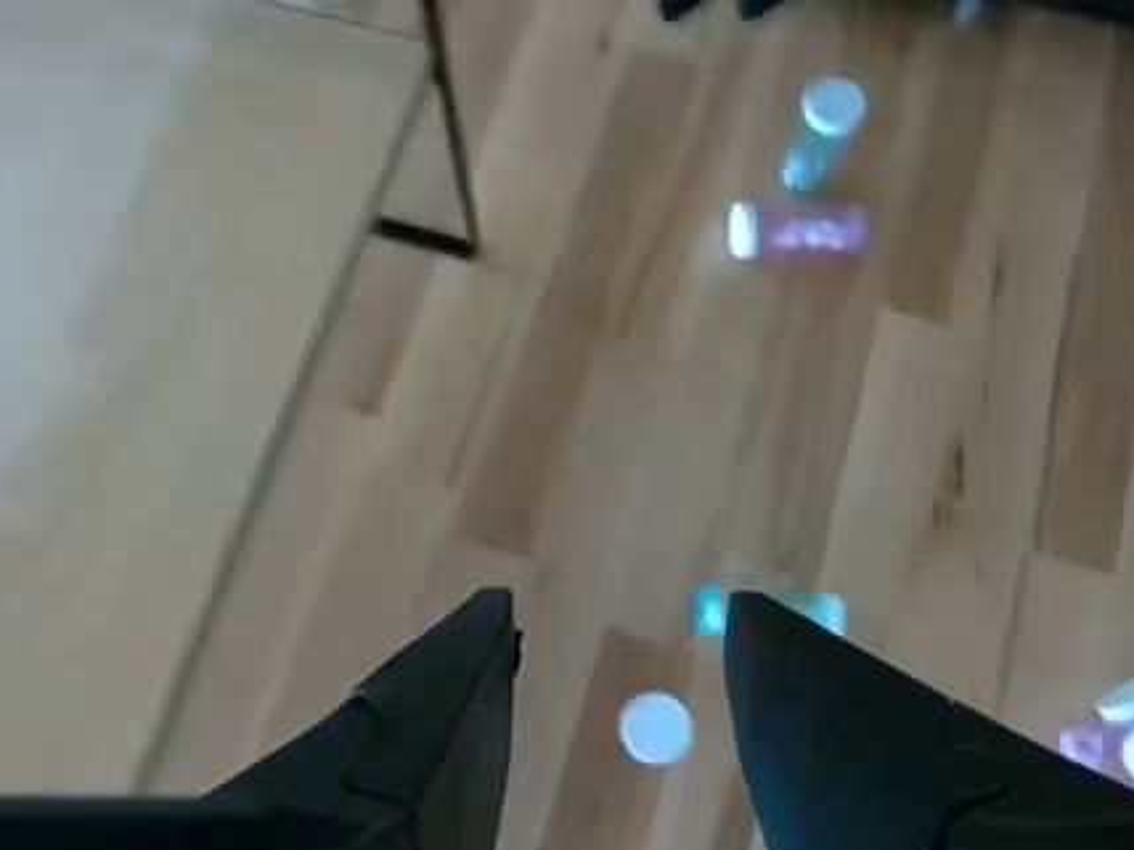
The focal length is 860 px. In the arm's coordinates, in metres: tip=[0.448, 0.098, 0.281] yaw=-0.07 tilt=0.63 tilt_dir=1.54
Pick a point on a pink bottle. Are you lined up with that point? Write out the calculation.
Pink bottle: pixel (777, 229)
Going straight down, the gripper lands at: (604, 705)
Offset right in the picture ≈ 0.094 m
Offset up in the picture ≈ 0.236 m
Picture right, in the arm's axes = (cos(yaw), sin(yaw)) = (cos(-0.07), sin(-0.07)) = (0.998, -0.070)
Picture up, in the arm's axes = (-sin(yaw), cos(yaw)) = (0.070, 0.998)
Move = offset right * picture right + offset up * picture up = 0.094 * (0.998, -0.070) + 0.236 * (0.070, 0.998) = (0.110, 0.229) m
Goal = tip + move = (0.448, 0.098) + (0.110, 0.229) = (0.558, 0.327) m
Length of the move = sqrt(0.110^2 + 0.229^2) = 0.254 m
Lined up (within 0.02 m)? 0.254 >= 0.02, so no
